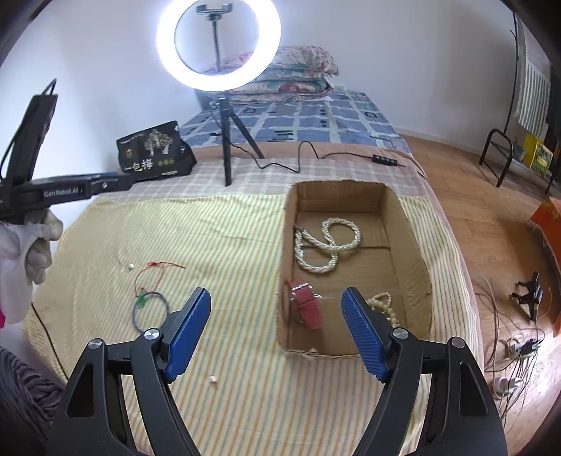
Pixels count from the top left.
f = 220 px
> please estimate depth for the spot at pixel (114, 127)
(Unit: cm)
54.6 centimeters
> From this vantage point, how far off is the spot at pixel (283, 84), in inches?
37.3 inches
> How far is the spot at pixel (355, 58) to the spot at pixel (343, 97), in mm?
429 millimeters
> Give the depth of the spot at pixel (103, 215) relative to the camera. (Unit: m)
0.450 meters
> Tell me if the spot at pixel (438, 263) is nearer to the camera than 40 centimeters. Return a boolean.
True
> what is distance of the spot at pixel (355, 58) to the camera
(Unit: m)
1.067 meters
